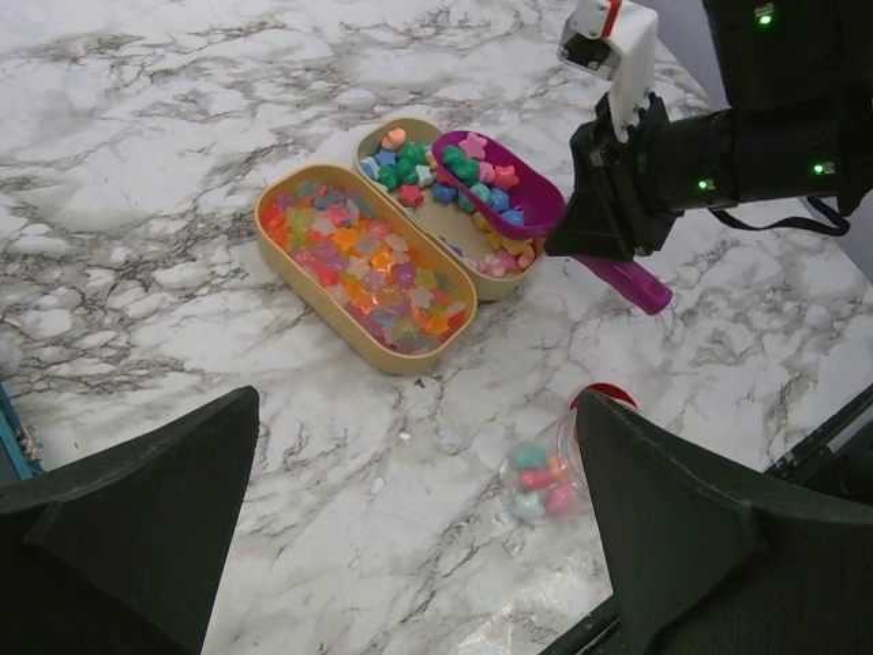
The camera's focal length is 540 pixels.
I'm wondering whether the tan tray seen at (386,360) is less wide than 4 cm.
No.
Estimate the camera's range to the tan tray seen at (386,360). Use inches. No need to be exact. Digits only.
16
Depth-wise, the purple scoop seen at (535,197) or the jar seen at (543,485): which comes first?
jar
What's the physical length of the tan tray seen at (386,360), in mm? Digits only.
190
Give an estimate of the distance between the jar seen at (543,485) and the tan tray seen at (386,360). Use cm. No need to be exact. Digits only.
15
